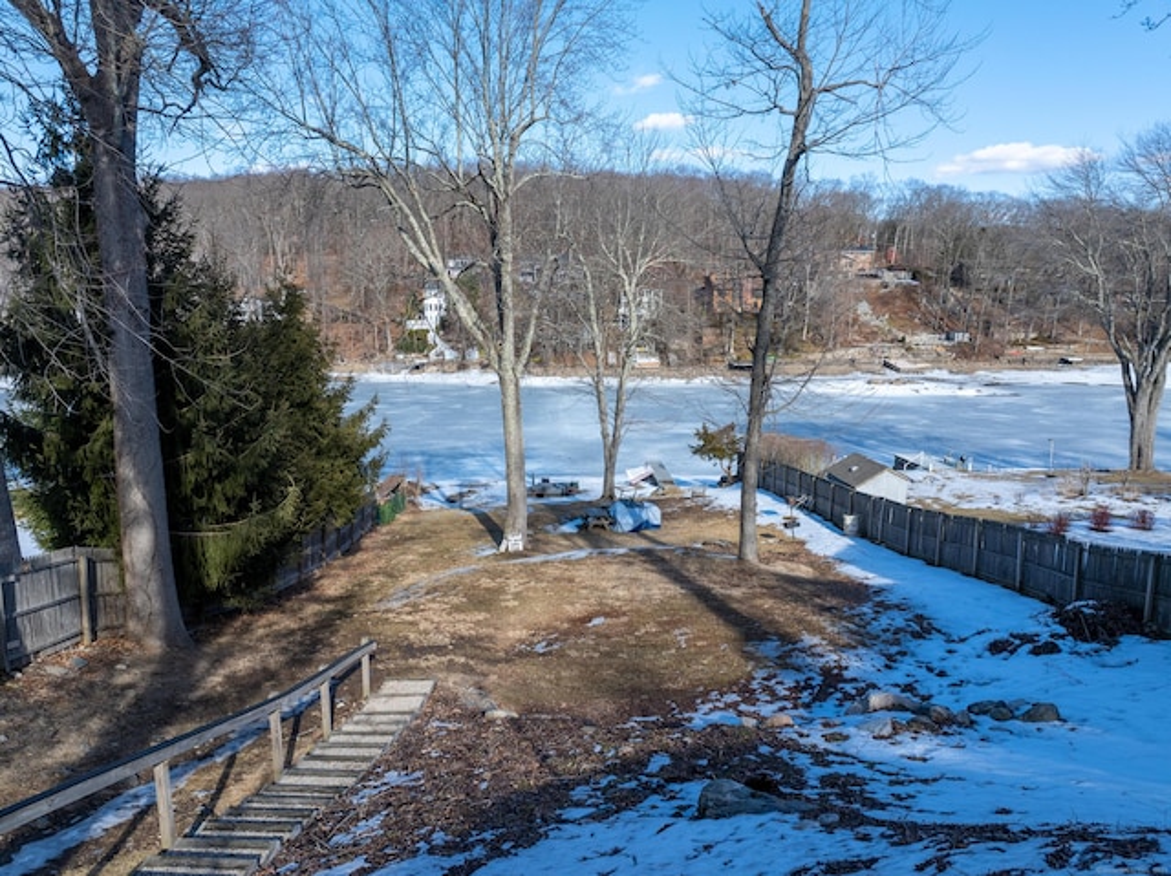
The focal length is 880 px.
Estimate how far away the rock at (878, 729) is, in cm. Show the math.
Endpoints: (862, 731), (893, 718)
Actual span ≈ 31.8 cm
Apparent span = sqrt((893 - 862)^2 + (731 - 718)^2) = 34 px
Depth = focal length * actual span / apparent span = 880 * 31.8 / 34 = 823.1 cm
